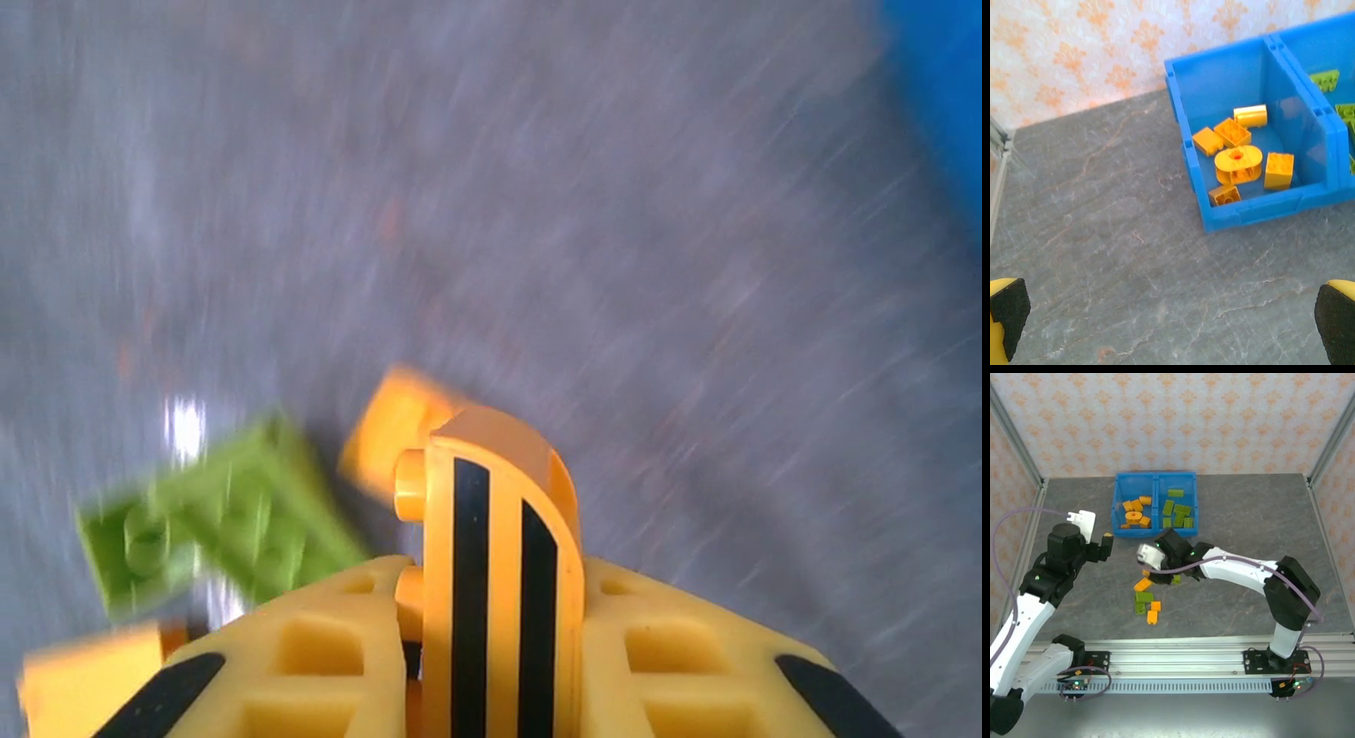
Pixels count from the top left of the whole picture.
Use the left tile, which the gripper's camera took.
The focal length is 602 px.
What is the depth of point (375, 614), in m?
0.071
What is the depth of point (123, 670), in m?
0.168
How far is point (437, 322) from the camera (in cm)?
20.7
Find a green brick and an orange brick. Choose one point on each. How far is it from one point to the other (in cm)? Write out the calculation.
Green brick: pixel (216, 523), depth: about 15.7 cm
Orange brick: pixel (385, 430), depth: about 18.1 cm
Offset across the image: about 4.6 cm
Depth offset = 18.1 - 15.7 = 2.4 cm
Distance = sqrt(offset across the image^2 + depth offset^2) = sqrt(4.6^2 + 2.4^2) = 5.2 cm
